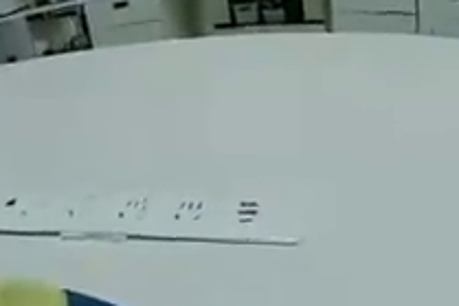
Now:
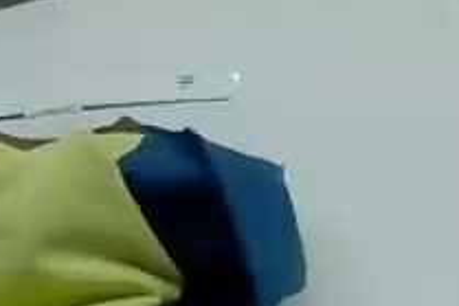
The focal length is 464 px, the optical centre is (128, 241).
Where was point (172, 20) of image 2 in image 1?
[223, 101]
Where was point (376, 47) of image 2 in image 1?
[449, 159]
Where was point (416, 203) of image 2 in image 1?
out of view
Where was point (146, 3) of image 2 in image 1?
[192, 71]
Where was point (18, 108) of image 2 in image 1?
[53, 215]
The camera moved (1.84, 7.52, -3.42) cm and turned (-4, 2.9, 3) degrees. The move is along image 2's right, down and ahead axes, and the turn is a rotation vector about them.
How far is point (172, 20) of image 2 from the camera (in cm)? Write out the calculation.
In image 1: (223, 101)
Lens distortion: too large to triangulate
Depth by eye ≈ 52.4 cm
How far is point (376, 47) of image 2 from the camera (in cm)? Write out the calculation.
In image 1: (449, 159)
Lens distortion: too large to triangulate
Depth by eye ≈ 35.8 cm
